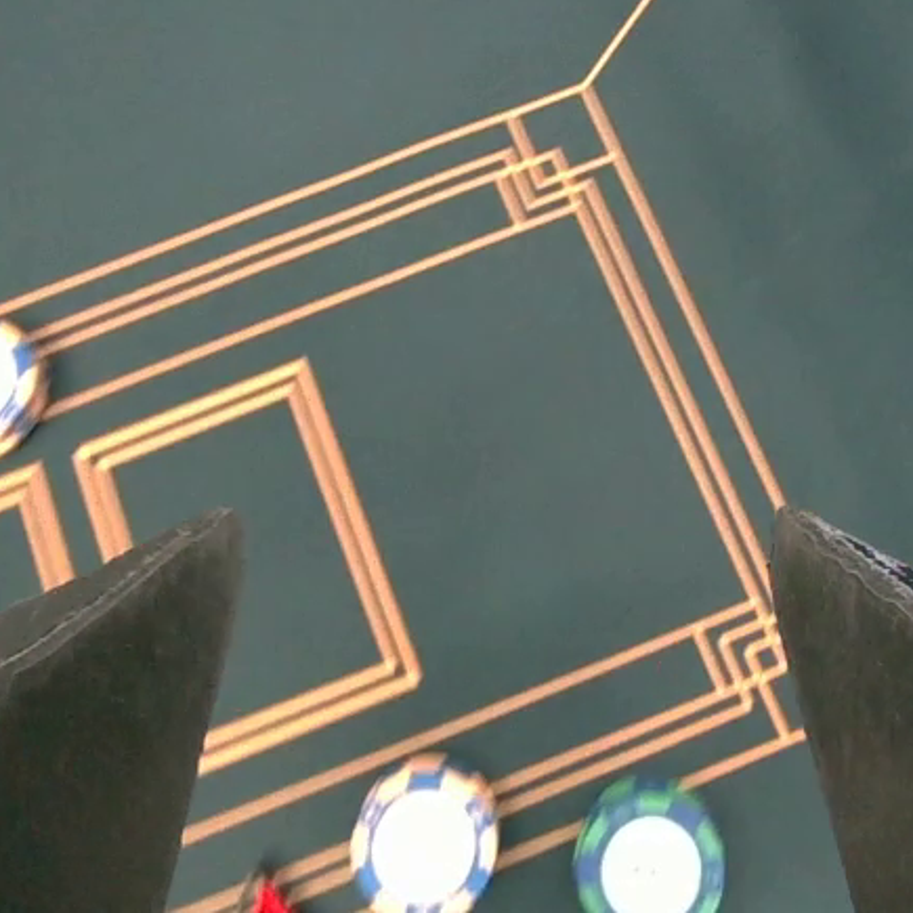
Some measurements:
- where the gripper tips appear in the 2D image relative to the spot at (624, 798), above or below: above
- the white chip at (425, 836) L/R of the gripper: left
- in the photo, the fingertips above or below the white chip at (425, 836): above
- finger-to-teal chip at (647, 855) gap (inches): 5.7
